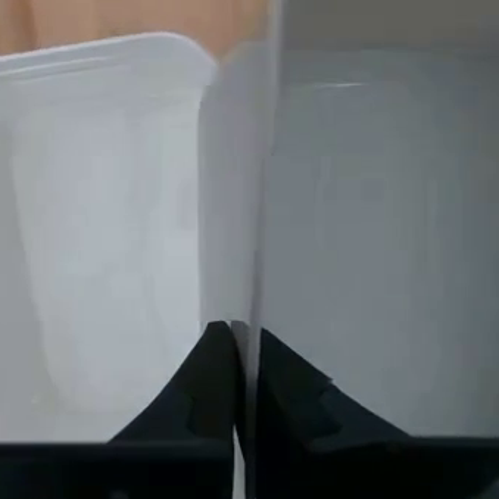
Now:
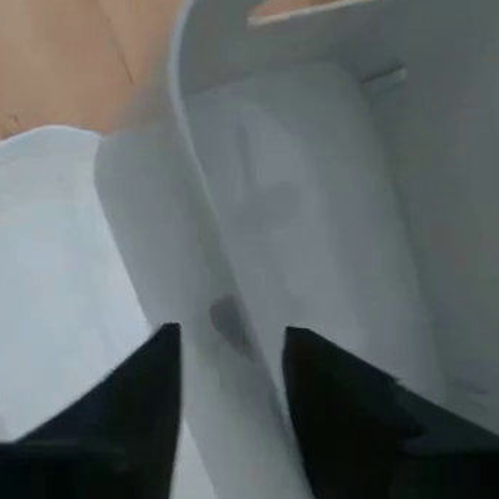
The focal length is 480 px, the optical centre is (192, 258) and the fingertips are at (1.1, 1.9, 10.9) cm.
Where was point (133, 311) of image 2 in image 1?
[185, 255]
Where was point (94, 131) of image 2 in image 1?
[209, 53]
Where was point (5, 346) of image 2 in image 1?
[54, 251]
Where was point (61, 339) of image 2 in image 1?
[106, 259]
